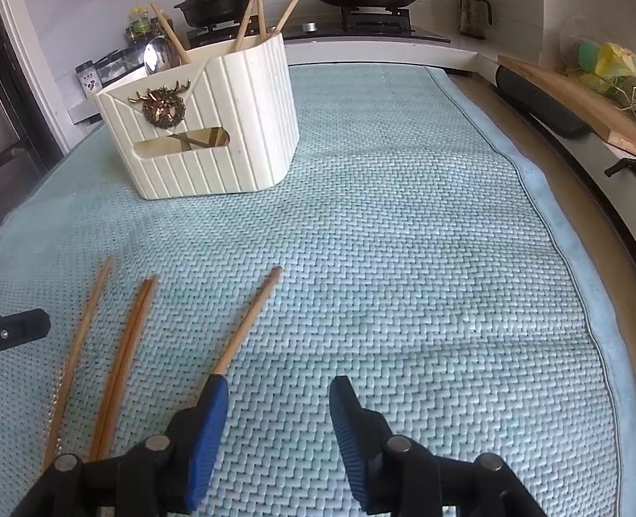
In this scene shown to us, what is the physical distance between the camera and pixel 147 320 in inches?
7.36

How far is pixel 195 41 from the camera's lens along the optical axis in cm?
71.6

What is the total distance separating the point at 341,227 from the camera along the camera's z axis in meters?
0.23

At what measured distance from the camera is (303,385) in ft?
0.50

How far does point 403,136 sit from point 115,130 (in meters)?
0.29

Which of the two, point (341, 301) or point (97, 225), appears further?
point (97, 225)

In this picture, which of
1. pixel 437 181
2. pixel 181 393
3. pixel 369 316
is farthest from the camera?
pixel 437 181

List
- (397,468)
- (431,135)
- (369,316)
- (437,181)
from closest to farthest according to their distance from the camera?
1. (397,468)
2. (369,316)
3. (437,181)
4. (431,135)

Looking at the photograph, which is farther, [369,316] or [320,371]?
[369,316]

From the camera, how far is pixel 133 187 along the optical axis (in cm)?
31.1

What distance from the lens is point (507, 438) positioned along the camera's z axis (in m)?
0.12

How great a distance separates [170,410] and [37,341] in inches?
6.07

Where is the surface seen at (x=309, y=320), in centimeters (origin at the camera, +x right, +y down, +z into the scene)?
(-0.5, 3.6, 18.0)

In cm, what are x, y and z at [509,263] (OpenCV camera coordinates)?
(13.8, -0.1, 19.8)

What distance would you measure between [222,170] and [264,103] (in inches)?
2.73

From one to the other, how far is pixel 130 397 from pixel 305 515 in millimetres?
119

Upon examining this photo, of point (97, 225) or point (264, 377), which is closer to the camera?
point (264, 377)

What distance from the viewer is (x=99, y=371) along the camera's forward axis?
15.6 centimetres

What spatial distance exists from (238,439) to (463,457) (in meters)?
0.11

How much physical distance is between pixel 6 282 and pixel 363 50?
71.5 cm

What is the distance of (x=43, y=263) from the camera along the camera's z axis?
24.6cm

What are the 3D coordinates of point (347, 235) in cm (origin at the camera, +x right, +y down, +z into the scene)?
(2.1, -1.7, 22.3)

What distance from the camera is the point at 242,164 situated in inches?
9.77
